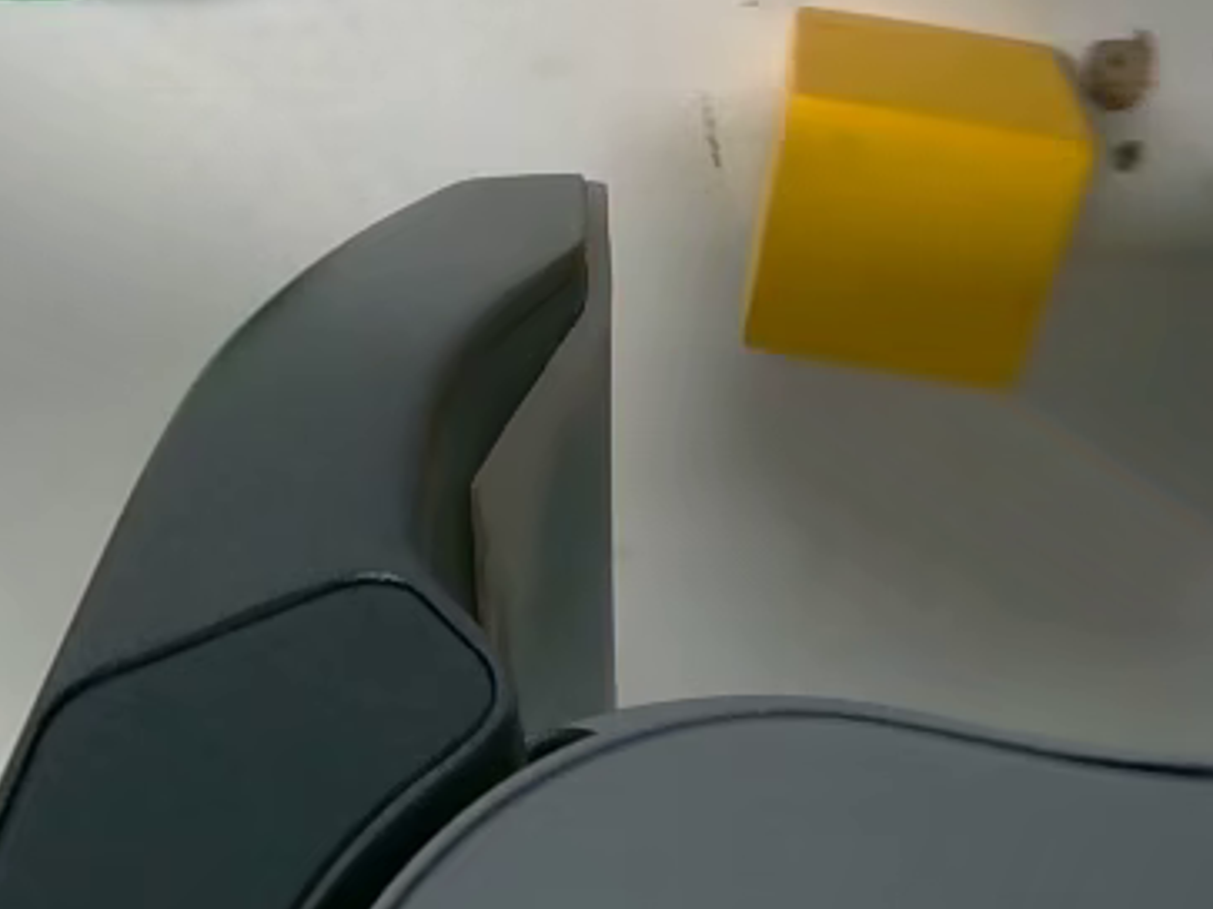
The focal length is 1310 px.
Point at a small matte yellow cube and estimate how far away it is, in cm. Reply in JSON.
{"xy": [930, 168], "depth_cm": 17.4}
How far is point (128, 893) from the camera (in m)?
0.062
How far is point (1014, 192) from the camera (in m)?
0.174
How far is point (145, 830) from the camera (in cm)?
6.5
